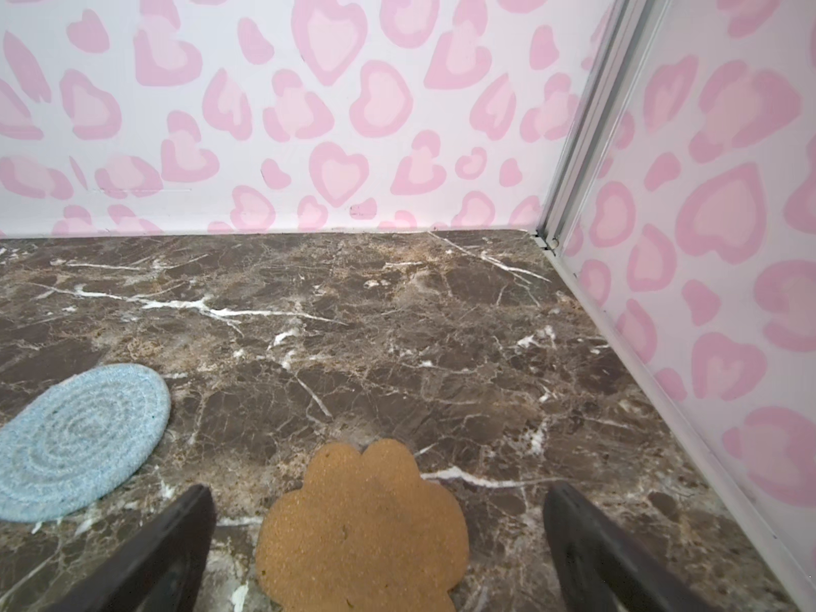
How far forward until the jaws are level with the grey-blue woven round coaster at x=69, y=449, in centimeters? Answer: 10.1
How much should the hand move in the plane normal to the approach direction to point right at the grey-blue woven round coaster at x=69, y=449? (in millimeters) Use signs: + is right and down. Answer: (-199, 91)
